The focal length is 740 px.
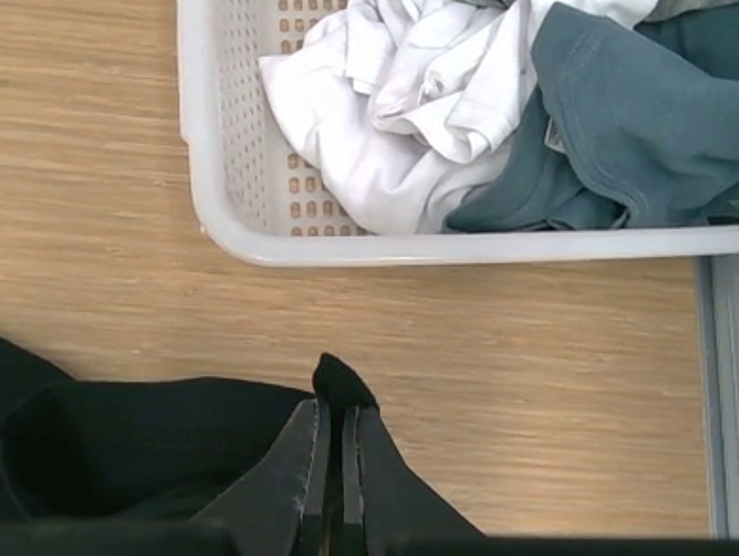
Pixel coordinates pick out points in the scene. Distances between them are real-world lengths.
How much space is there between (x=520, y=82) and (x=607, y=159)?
6.1 centimetres

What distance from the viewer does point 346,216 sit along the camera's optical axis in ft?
1.45

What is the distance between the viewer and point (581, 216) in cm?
37.9

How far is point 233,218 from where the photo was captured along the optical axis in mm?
329

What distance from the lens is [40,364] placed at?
385 mm

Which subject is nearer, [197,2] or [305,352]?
[197,2]

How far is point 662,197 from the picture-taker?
37.5 cm

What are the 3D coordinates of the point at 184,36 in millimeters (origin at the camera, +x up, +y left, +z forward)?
(113, 88, 355)

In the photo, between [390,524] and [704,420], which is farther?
[704,420]

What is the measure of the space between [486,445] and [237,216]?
0.626 feet

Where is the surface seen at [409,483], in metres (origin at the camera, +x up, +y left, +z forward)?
(-0.028, -0.005, 0.099)

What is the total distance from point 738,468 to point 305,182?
1.046 feet

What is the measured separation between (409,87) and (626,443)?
0.773ft

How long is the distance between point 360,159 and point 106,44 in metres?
0.18

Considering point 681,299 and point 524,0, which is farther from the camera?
point 681,299

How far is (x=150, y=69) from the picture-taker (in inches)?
18.34

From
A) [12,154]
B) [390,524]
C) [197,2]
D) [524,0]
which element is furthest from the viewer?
[12,154]

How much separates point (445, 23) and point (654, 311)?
0.692ft

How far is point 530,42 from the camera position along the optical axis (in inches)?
15.24

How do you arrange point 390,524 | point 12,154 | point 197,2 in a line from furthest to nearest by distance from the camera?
1. point 12,154
2. point 197,2
3. point 390,524

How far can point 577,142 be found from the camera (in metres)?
0.36

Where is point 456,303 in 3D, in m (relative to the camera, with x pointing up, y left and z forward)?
(-0.016, -0.051, 0.440)

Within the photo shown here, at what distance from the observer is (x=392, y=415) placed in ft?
1.35
